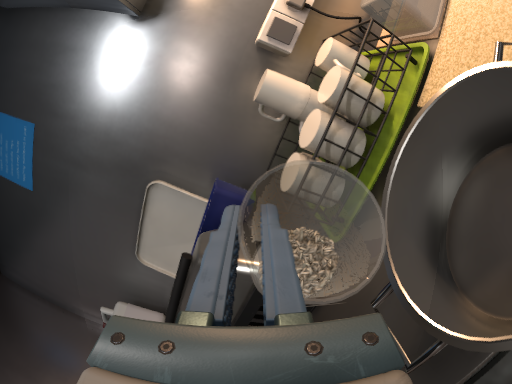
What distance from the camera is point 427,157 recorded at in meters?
0.182

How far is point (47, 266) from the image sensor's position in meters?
0.703

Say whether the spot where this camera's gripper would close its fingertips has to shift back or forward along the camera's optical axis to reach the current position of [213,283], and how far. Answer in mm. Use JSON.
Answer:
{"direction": "back", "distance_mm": 80}

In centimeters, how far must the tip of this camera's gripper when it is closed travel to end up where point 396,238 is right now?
12.2

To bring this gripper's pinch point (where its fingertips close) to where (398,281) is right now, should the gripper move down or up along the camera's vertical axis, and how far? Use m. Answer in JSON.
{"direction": "down", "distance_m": 0.048}

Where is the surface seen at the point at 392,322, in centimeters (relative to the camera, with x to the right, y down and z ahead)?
(17.5, 16.7, 23.8)

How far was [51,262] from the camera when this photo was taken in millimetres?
697

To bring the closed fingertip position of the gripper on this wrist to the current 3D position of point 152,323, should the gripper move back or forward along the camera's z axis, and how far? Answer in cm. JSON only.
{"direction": "back", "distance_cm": 11.1}

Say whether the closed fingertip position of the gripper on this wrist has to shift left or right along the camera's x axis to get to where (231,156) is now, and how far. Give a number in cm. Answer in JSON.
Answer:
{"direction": "left", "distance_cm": 6.2}

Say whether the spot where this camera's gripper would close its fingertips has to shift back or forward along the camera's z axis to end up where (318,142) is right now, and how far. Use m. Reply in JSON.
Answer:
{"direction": "forward", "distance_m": 0.192}

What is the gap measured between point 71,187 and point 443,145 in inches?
34.24

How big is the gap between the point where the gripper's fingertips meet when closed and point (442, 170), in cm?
19.9

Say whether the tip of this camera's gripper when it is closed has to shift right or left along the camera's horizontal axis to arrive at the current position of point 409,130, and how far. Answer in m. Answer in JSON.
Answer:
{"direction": "right", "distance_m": 0.137}

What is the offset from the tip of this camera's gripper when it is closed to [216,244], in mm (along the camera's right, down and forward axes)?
(-16, 10, -52)

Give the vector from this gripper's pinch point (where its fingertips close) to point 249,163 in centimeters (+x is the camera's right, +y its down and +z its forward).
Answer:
(-1.4, -9.3, 47.0)

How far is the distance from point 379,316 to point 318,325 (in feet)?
0.059

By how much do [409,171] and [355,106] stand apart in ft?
0.646

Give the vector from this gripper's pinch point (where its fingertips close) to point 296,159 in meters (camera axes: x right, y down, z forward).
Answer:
(0.072, -0.072, 0.229)

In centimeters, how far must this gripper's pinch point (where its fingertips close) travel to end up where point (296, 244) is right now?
9.0

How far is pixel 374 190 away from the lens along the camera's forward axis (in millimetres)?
362
